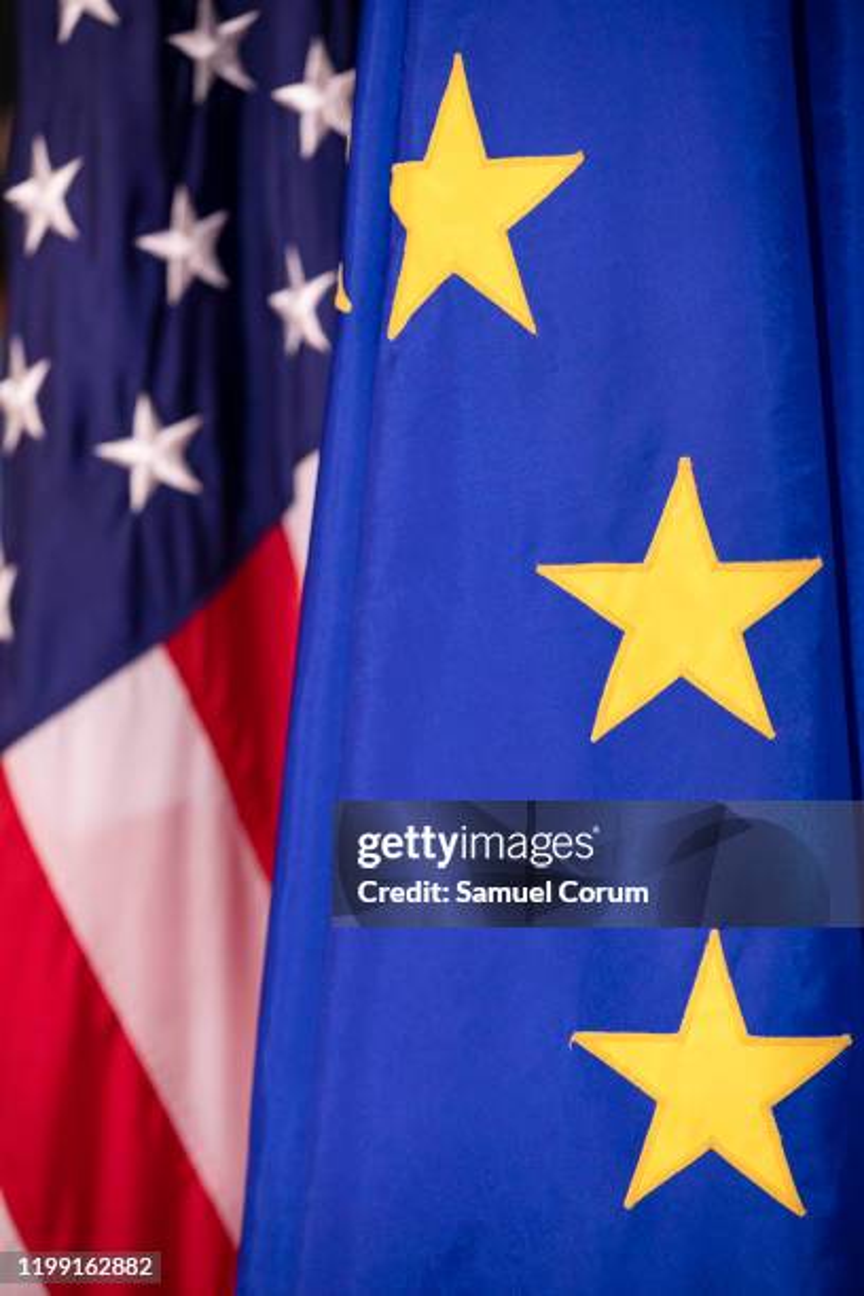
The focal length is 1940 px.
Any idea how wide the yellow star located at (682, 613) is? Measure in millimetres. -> About 121 millimeters.
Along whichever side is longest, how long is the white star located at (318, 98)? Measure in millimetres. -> My estimate is 57 millimeters.
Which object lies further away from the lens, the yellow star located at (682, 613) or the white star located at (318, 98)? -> the white star
